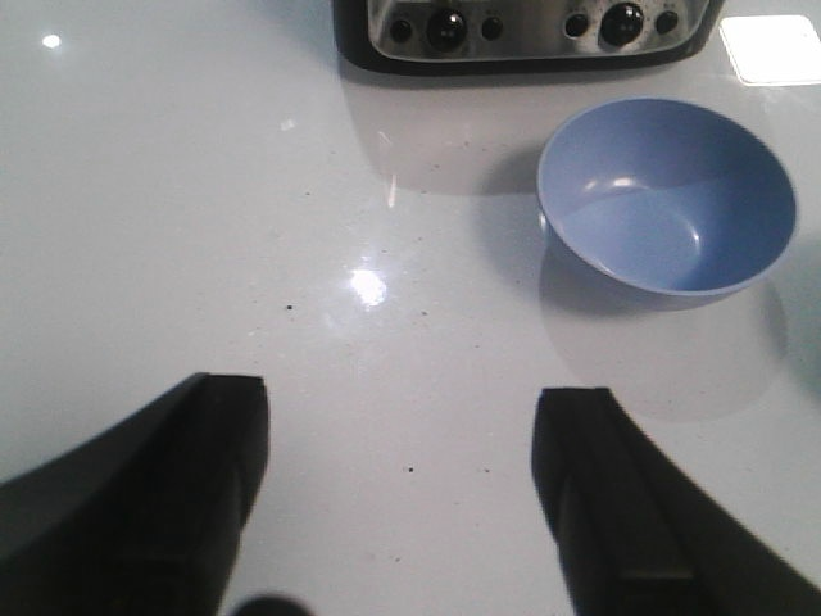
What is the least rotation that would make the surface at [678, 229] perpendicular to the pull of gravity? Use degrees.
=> 8
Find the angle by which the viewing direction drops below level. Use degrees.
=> 62
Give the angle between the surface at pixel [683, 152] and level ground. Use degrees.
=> 64
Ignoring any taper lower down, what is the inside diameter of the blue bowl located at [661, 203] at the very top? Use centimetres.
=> 13
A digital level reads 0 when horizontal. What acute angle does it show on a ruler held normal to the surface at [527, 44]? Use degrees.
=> 22
